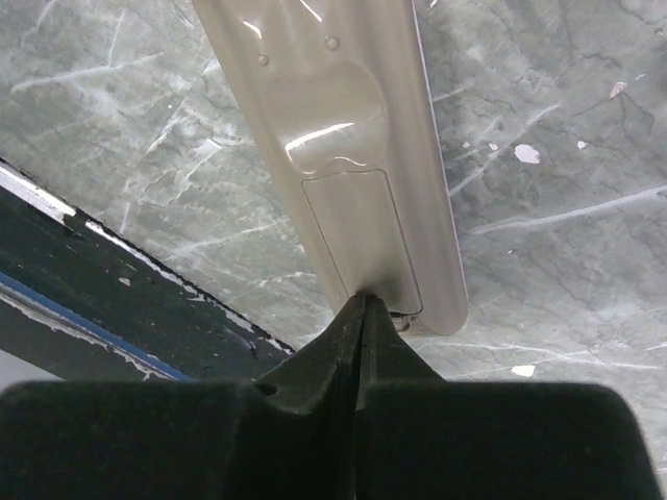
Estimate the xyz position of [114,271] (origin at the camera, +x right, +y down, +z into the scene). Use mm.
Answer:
(-91, 9, 199)

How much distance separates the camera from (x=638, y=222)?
0.136 metres

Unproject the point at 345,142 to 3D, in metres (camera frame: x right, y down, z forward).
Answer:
(0.003, -0.027, 0.113)

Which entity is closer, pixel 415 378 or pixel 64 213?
pixel 415 378

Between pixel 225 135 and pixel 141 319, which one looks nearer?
pixel 225 135

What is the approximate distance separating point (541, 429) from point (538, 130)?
115mm

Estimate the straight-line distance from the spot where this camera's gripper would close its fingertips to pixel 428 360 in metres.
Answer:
0.068

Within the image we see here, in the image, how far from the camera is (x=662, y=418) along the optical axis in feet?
0.646

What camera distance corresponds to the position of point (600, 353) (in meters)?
0.177

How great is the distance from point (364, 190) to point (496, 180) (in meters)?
0.046

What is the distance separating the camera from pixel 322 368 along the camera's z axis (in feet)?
0.280

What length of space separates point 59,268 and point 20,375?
101 millimetres

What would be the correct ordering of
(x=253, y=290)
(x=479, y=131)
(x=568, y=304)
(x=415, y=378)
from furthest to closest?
1. (x=253, y=290)
2. (x=568, y=304)
3. (x=479, y=131)
4. (x=415, y=378)

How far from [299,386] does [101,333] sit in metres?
0.182

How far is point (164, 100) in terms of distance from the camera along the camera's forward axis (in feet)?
0.471

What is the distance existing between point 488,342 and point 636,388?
0.239 ft

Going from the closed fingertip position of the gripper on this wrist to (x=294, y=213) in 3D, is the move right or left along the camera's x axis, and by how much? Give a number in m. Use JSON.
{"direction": "left", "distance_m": 0.022}

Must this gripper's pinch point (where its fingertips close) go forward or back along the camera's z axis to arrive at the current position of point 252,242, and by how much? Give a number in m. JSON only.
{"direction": "forward", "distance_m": 0.025}

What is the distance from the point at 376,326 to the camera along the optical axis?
0.363 ft

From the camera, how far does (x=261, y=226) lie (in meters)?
0.168

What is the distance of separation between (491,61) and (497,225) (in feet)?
0.178

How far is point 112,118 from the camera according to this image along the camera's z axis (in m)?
0.152

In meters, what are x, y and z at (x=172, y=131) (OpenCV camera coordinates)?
(-0.051, -0.038, 0.150)

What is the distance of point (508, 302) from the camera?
0.169 m

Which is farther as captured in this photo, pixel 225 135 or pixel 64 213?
pixel 64 213

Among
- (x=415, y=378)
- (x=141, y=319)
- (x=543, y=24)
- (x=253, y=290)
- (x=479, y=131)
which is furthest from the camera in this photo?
(x=141, y=319)

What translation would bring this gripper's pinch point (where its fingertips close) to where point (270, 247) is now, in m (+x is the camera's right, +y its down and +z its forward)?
(-0.034, -0.019, 0.025)
